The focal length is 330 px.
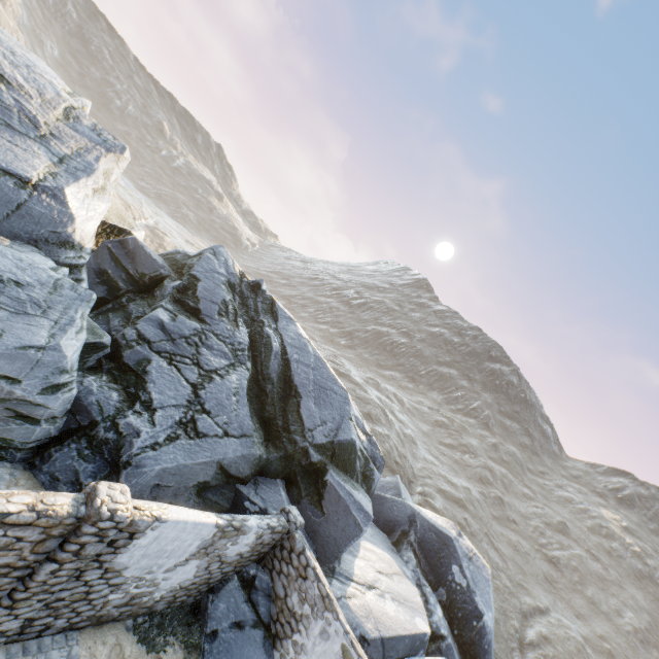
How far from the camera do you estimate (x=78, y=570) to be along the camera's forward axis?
18.9ft

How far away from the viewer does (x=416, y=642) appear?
10992 millimetres

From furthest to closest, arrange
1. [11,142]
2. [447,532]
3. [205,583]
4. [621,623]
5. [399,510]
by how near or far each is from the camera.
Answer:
1. [621,623]
2. [399,510]
3. [447,532]
4. [11,142]
5. [205,583]

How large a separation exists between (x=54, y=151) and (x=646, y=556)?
92.3 m

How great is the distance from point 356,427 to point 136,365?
988cm

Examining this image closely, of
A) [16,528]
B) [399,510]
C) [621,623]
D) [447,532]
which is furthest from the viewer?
[621,623]

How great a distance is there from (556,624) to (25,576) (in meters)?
43.8

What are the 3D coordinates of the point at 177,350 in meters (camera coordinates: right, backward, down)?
(-5.29, -11.48, 0.74)

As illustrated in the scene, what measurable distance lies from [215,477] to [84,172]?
1199cm

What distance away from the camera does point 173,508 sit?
6.77 meters

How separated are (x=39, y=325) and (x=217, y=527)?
21.3ft

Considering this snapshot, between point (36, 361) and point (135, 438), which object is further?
point (135, 438)

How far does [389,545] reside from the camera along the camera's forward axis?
16.0 meters

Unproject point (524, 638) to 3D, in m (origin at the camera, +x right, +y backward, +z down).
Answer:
(16.12, -27.22, 25.56)

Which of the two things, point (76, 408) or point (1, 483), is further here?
point (76, 408)

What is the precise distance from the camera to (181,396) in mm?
10320

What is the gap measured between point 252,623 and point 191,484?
3970mm

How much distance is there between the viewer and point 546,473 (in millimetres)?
70625

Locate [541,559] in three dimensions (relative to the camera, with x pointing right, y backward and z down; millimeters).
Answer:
(26811, -41750, 29160)

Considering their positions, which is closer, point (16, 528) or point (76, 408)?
point (16, 528)

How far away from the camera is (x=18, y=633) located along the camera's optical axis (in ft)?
18.9

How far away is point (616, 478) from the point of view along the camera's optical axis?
262 feet

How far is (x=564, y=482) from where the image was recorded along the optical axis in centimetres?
7094
